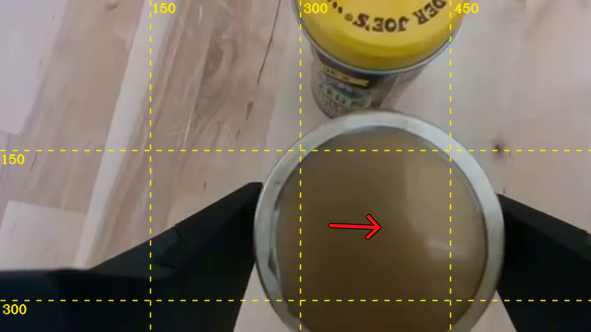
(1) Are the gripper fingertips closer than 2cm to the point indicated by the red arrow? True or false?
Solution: False
